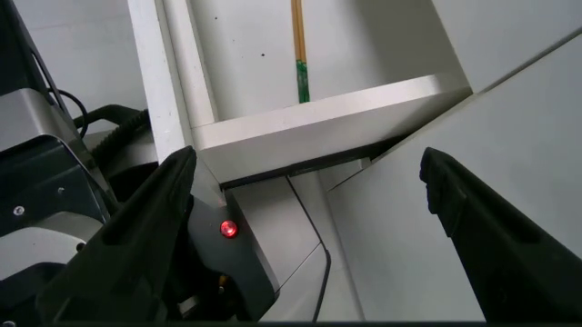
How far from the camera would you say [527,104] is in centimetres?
16.3

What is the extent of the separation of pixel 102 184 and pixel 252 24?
27.3 cm

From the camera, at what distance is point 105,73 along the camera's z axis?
0.769 meters

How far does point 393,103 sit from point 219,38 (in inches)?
10.32

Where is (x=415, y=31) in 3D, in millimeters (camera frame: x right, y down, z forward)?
(180, -190, 411)

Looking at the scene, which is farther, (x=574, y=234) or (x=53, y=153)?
(x=53, y=153)

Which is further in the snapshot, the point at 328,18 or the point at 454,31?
the point at 328,18

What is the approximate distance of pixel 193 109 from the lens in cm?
22.3

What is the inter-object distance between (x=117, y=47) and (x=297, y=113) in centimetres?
77.2

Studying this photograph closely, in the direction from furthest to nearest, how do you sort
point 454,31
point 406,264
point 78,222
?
point 406,264, point 78,222, point 454,31

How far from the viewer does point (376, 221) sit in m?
0.404

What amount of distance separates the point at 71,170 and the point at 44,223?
1.98 inches

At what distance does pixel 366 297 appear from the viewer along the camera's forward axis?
1.703 ft

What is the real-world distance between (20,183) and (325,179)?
478mm

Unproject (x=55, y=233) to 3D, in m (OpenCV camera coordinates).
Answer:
(-0.194, 0.057, 0.247)

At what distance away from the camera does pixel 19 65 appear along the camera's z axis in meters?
0.275

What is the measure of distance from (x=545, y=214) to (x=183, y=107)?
0.232 meters

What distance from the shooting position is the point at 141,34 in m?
0.195

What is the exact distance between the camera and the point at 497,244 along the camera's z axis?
77 mm

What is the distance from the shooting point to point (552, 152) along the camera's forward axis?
156mm

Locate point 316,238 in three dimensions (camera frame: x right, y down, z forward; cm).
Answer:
(4.5, 11.4, 46.4)

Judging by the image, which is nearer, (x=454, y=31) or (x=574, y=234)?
(x=574, y=234)

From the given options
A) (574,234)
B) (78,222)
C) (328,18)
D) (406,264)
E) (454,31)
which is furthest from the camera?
(328,18)
